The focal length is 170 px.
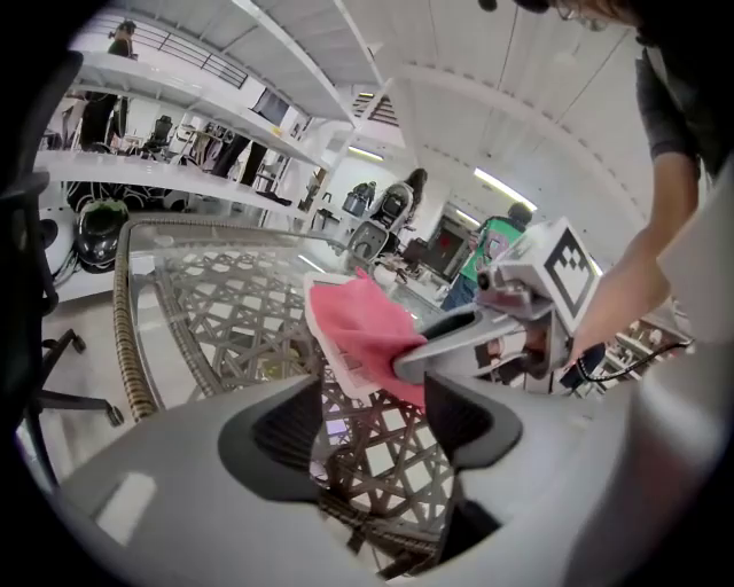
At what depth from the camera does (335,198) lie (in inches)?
188.50

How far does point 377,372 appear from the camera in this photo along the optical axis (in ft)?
0.456

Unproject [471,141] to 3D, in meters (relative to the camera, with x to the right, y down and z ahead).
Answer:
(1.705, -2.425, 2.060)

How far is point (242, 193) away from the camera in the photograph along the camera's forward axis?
0.819m

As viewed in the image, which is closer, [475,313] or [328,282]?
[475,313]

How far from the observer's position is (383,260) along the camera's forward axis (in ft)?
1.510

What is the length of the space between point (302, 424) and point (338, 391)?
9.3 centimetres

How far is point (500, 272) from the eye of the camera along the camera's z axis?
139mm

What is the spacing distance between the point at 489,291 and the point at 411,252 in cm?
398.8

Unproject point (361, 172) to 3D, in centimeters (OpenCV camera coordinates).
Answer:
(-18.8, -339.3, 447.8)

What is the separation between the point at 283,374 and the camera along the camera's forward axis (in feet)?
0.446

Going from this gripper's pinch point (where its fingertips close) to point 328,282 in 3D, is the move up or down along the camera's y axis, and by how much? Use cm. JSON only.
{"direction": "up", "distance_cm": 6.1}

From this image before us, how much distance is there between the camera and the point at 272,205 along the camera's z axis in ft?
3.196

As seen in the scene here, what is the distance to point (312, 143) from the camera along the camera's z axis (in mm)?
1272

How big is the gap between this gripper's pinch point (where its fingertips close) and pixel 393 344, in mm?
31

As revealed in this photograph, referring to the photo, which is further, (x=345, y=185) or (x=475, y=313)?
(x=345, y=185)

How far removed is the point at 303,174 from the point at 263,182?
211.9 cm

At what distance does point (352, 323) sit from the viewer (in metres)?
0.155

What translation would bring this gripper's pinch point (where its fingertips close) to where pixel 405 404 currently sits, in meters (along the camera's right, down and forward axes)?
(0.033, 0.076, 0.059)

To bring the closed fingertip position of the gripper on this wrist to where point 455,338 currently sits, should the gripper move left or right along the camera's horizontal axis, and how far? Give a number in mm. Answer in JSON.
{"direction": "right", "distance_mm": 59}

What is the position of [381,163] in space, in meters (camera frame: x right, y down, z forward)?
(0.373, -3.591, 4.296)

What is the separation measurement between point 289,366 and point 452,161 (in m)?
4.383

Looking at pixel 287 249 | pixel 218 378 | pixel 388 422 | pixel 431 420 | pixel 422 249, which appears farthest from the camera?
pixel 422 249

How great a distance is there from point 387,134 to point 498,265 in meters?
4.706

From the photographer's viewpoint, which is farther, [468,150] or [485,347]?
[468,150]

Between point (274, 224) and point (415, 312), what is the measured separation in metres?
1.714

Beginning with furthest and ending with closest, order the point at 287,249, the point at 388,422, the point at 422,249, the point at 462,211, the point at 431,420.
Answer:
the point at 462,211 > the point at 422,249 > the point at 287,249 > the point at 388,422 > the point at 431,420
